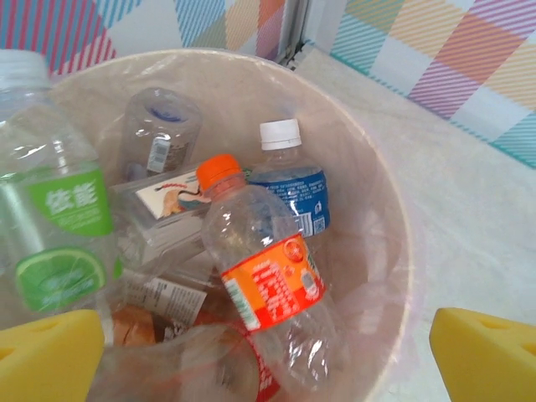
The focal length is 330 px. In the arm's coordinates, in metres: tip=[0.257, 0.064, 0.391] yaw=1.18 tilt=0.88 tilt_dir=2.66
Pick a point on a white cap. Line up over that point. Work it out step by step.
White cap: at (280, 136)
Going straight down, the gripper lands at: (244, 338)
Offset right in the image: about 0.024 m
Offset up in the image: about 0.136 m
Image right, in the arm's axes = (cos(yaw), sin(yaw)) = (cos(1.18), sin(1.18)) = (0.381, 0.925)
Image up, in the arm's axes = (-sin(yaw), cos(yaw)) = (-0.925, 0.381)
Move = offset right * image right + offset up * image up = 0.024 * (0.381, 0.925) + 0.136 * (-0.925, 0.381) = (-0.117, 0.074) m
New position = tip + move = (0.257, 0.064) + (-0.117, 0.074) = (0.140, 0.138) m
Length of the move = sqrt((-0.117)^2 + 0.074^2) = 0.138 m
Already lined up (within 0.02 m)? 0.138 >= 0.02, so no
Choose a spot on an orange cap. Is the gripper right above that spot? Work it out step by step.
Orange cap: at (219, 171)
Going straight down, the gripper lands at: (244, 338)
Offset right in the image: about -0.019 m
Offset up in the image: about 0.099 m
Image right, in the arm's axes = (cos(yaw), sin(yaw)) = (cos(1.18), sin(1.18)) = (0.381, 0.925)
Image up, in the arm's axes = (-sin(yaw), cos(yaw)) = (-0.925, 0.381)
Move = offset right * image right + offset up * image up = -0.019 * (0.381, 0.925) + 0.099 * (-0.925, 0.381) = (-0.099, 0.020) m
New position = tip + move = (0.257, 0.064) + (-0.099, 0.020) = (0.158, 0.084) m
Length of the move = sqrt((-0.099)^2 + 0.020^2) = 0.101 m
Lined up (within 0.02 m)? 0.101 >= 0.02, so no
